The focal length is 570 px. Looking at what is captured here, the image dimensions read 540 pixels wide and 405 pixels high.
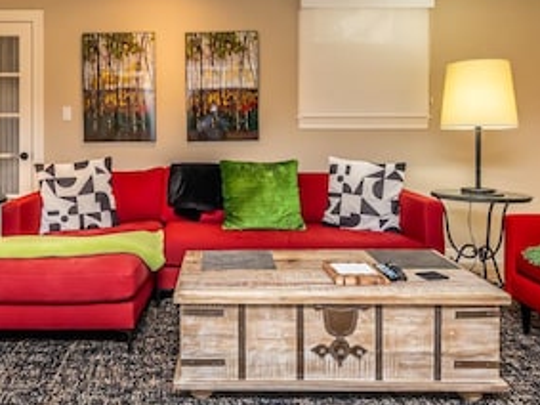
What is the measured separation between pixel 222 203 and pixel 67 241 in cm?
136

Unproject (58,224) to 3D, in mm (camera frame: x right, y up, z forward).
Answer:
(-1402, -139, 3629)

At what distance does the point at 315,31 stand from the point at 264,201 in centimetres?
161

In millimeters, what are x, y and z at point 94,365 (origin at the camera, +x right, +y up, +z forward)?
(-818, -742, 2620)

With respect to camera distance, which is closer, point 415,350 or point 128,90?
point 415,350

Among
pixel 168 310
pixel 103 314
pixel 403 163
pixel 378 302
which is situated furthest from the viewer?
pixel 403 163

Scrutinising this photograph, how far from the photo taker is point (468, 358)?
7.84ft

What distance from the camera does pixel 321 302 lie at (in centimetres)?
229

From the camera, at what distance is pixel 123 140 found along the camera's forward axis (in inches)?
176

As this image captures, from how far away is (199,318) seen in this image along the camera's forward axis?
7.56 feet

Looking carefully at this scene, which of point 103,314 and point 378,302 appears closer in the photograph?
point 378,302

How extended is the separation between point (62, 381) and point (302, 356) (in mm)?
1041

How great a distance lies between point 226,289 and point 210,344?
0.75ft

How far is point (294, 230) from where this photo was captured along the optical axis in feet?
12.2

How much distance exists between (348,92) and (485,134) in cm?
117

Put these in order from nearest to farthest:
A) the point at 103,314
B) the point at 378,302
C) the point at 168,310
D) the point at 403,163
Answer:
the point at 378,302 < the point at 103,314 < the point at 168,310 < the point at 403,163

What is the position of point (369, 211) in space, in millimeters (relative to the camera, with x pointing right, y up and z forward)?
(634, -41, 3851)

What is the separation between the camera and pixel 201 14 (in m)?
4.42

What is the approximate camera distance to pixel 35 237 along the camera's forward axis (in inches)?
121

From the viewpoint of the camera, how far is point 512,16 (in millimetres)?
4684

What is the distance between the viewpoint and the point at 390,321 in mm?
2345

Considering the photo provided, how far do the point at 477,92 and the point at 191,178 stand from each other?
80.1 inches
